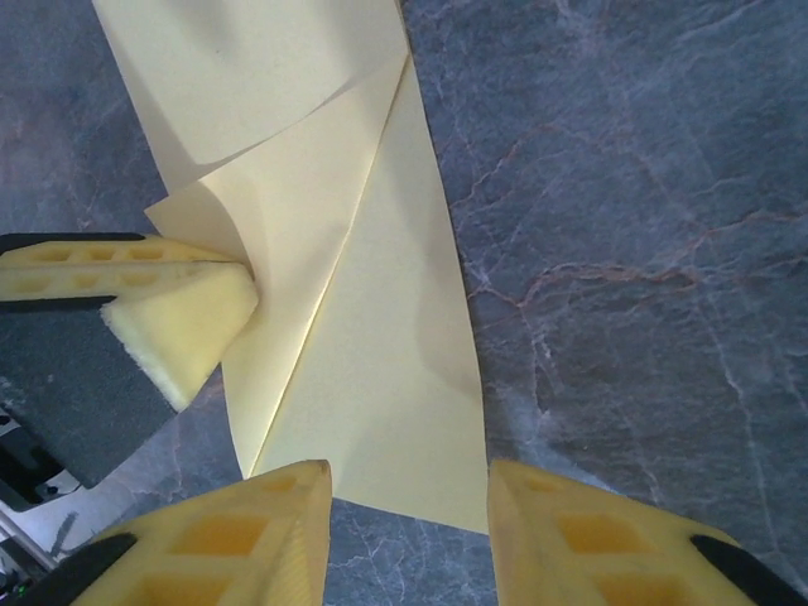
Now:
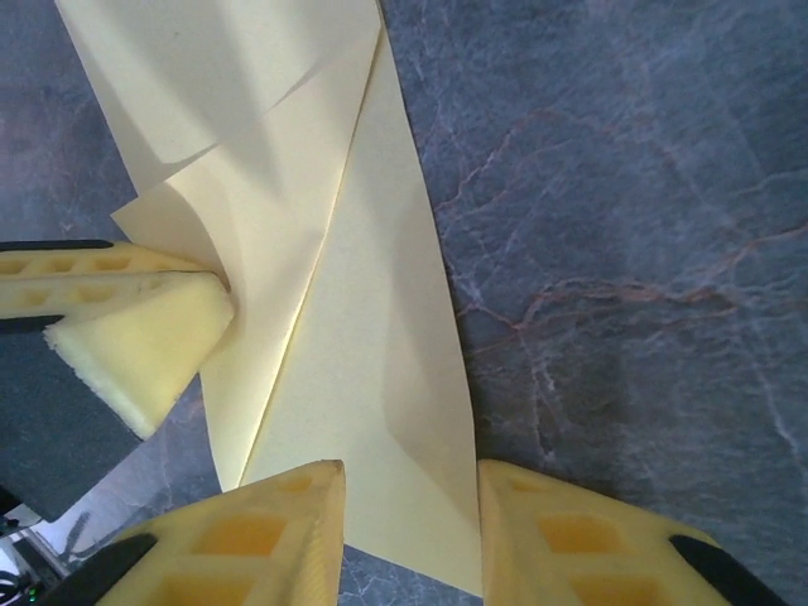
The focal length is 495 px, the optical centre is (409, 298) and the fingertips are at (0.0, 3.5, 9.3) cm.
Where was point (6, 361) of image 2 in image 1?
[65, 336]
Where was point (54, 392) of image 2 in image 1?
[104, 365]
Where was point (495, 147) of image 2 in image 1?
[504, 155]
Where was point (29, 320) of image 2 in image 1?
[85, 299]
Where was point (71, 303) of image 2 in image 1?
[118, 286]
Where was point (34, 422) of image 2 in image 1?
[84, 392]
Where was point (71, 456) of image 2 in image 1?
[113, 425]
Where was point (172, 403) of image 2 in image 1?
[204, 379]
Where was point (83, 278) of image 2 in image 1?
[126, 265]
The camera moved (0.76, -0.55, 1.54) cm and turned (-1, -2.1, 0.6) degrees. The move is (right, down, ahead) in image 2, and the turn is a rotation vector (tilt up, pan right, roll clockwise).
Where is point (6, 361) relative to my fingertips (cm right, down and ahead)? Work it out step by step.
In image 1: (65, 336)
Lens distortion: small
Corrected for the turn = (65, 336) rotated by (1, 2.1, -0.6) degrees = (92, 330)
Shift in x = 92 - 6 = 86 px
Pixels from centre = 92 - 409 = -317 px
Depth = (focal length * move right - pixels from centre * move ahead) / shift = (495 * 0.76 - (-317) * 1.54) / 86 = (376.2 - (-488.18)) / 86 = 864.38 / 86 = 10.1 cm
Right of the camera = (x - centre x) * depth / focal length = (6 - 409) * 10.1 / 495 = -8.2 cm
Down from the camera = (y - centre y) * depth / focal length = (361 - 298) * 10.1 / 495 = 1.3 cm
Offset = (right, down, depth) - fingertips = (-8.2, 1.3, 10.1) - (0.0, 3.5, 9.3) = (-8.2, -2.2, 0.8) cm
Is that point where the fingertips would close? no
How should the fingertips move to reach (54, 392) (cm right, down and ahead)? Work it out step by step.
In image 1: (104, 365)
Lens distortion: small
Corrected for the turn = (104, 365) rotated by (1, 2.1, -0.6) degrees = (130, 358)
Shift in x = 130 - 54 = 76 px
Pixels from centre = 130 - 409 = -279 px
Depth = (focal length * move right - pixels from centre * move ahead) / shift = (495 * 0.76 - (-279) * 1.54) / 76 = (376.2 - (-429.66)) / 76 = 805.86 / 76 = 10.6 cm
Right of the camera = (x - centre x) * depth / focal length = (54 - 409) * 10.6 / 495 = -7.6 cm
Down from the camera = (y - centre y) * depth / focal length = (392 - 298) * 10.6 / 495 = 2.0 cm
Offset = (right, down, depth) - fingertips = (-7.6, 2.0, 10.6) - (0.0, 3.5, 9.3) = (-7.6, -1.5, 1.3) cm
Is that point where the fingertips would close? no
